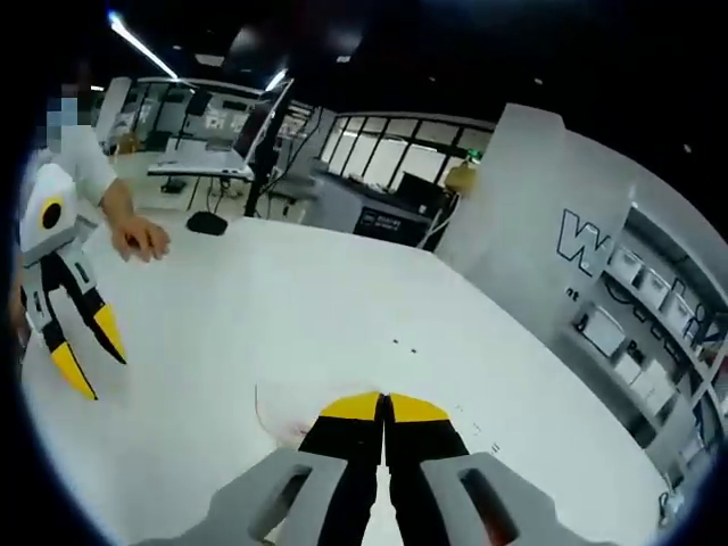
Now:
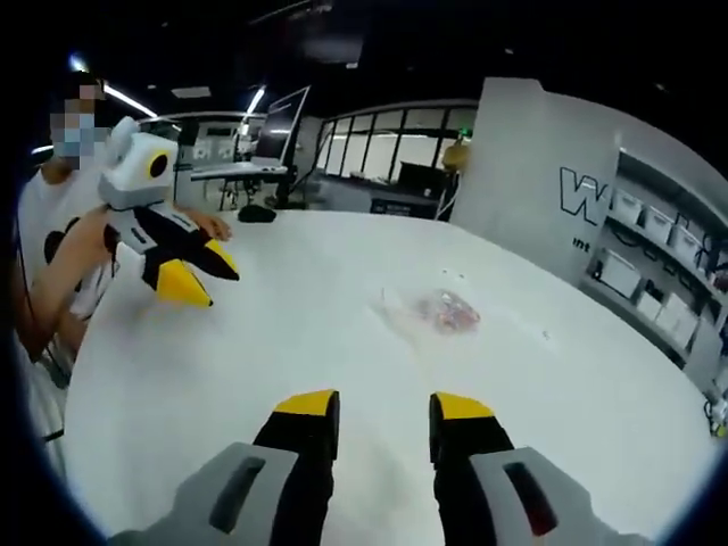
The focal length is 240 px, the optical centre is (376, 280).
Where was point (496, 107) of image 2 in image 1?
[511, 136]
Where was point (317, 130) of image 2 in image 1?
[330, 122]
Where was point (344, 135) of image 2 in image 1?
[354, 133]
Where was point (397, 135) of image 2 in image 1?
[406, 144]
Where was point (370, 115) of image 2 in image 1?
[384, 118]
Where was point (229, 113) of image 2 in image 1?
[244, 88]
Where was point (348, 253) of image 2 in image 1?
[283, 296]
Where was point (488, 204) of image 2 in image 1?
[482, 233]
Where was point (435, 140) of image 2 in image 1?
[442, 156]
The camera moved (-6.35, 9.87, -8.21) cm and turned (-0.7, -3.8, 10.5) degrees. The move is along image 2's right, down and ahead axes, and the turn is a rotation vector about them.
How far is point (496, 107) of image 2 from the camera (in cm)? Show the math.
Same point in image 1: (511, 136)
Lens distortion: too large to triangulate
Depth ≈ 189.6 cm
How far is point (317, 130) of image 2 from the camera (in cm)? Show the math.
Same point in image 1: (330, 122)
Lens distortion: too large to triangulate
Depth ≈ 454.4 cm
